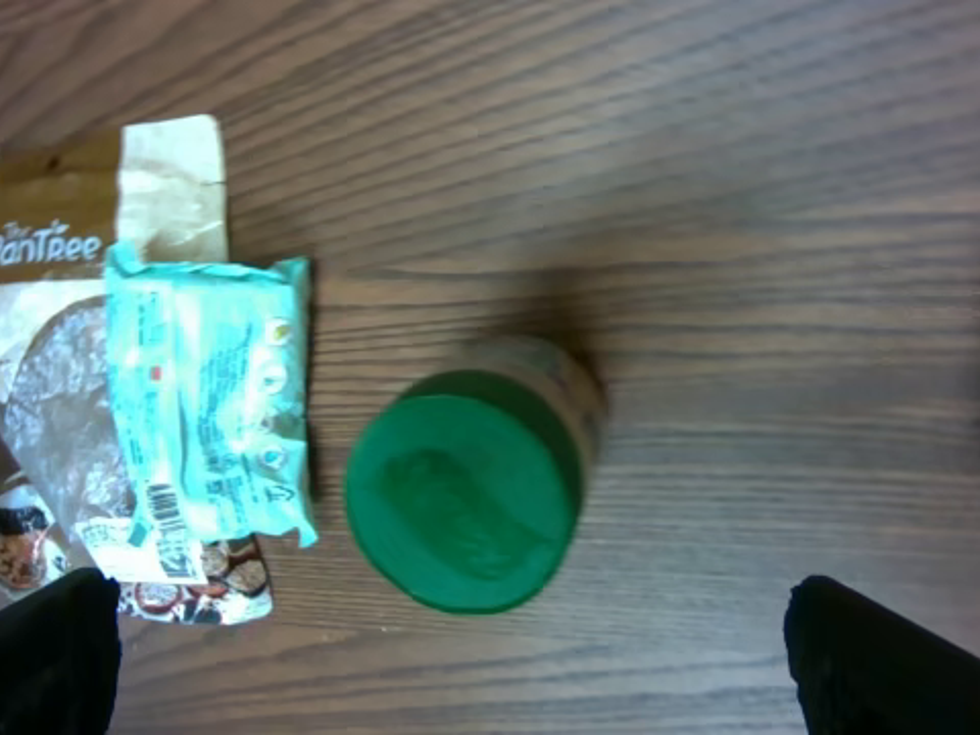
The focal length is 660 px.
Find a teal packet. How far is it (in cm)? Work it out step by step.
Position in the image: (203, 319)
Opposite edges: (205, 263), (214, 539)
Size in pixels = √((214 - 205)² + (539 - 263)²) = 276 px
Physical size ≈ 11.0 cm
Depth = focal length × physical size / size in pixels = 660 × 11.0 / 276 = 26.3 cm
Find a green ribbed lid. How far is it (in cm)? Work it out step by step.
Position in the image: (466, 470)
Opposite edges: (385, 410), (550, 574)
Size in pixels = √((550 - 385)² + (574 - 410)²) = 233 px
Physical size ≈ 6.2 cm
Depth = focal length × physical size / size in pixels = 660 × 6.2 / 233 = 17.6 cm
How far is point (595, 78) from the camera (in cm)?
22.2
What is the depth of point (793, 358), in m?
0.224
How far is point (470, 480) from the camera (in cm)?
17.7
